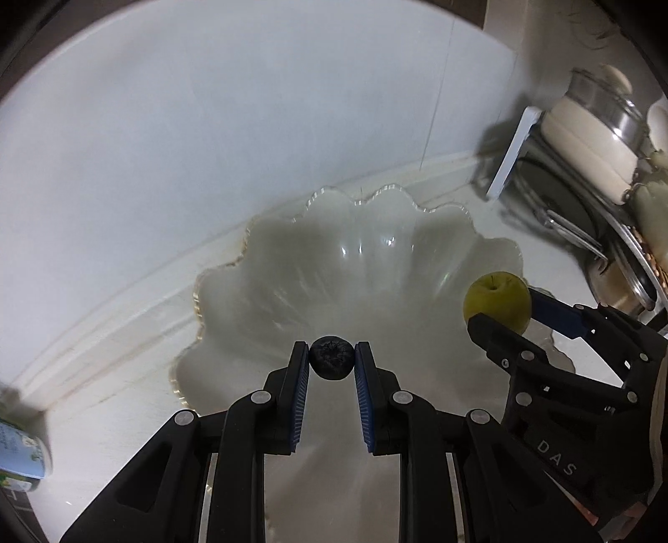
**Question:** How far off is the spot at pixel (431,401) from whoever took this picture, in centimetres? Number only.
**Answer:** 18.1

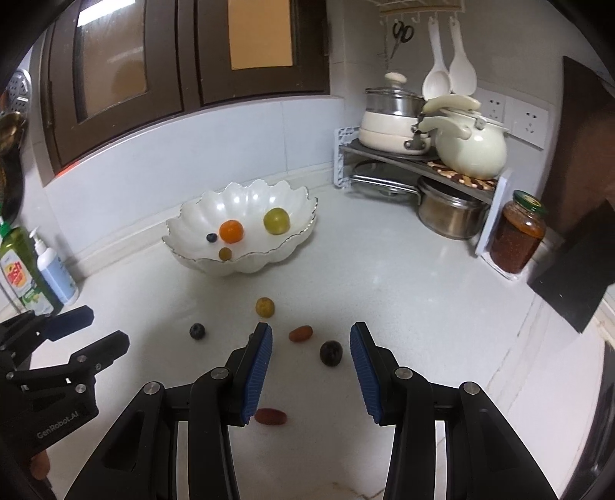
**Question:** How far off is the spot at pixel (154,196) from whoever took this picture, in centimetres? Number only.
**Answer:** 42.0

